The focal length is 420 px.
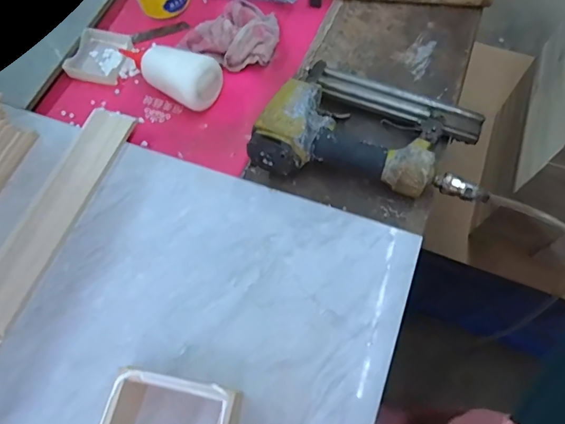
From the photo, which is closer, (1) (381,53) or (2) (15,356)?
(2) (15,356)

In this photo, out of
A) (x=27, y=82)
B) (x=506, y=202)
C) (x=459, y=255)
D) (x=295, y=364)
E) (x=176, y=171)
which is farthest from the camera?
(x=459, y=255)

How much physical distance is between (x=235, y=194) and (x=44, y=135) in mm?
255

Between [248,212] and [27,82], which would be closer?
[248,212]

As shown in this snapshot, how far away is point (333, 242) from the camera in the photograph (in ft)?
1.442

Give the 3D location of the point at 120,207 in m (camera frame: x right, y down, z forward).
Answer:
(-0.182, -0.005, 0.471)

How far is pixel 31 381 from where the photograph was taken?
0.392 m

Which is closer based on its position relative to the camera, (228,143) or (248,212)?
(248,212)

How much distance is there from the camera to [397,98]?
497mm

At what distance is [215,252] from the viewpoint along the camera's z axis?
0.440m

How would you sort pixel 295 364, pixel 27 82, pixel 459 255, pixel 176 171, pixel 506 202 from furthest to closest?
pixel 459 255 > pixel 27 82 > pixel 176 171 > pixel 506 202 > pixel 295 364

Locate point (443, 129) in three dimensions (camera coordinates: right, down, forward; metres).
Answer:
(0.182, -0.093, 0.475)

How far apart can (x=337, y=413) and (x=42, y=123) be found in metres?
0.474

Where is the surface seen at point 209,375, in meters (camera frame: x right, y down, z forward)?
(-0.066, 0.149, 0.382)

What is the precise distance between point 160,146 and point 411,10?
0.397 metres

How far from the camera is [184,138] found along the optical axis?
20.72 inches

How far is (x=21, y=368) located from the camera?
15.68 inches

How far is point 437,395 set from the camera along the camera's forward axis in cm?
93.5

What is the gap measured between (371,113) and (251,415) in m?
0.350

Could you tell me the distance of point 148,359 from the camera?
0.394 meters

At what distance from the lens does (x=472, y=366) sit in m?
0.943

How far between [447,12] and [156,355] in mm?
570

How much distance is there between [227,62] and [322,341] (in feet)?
1.231
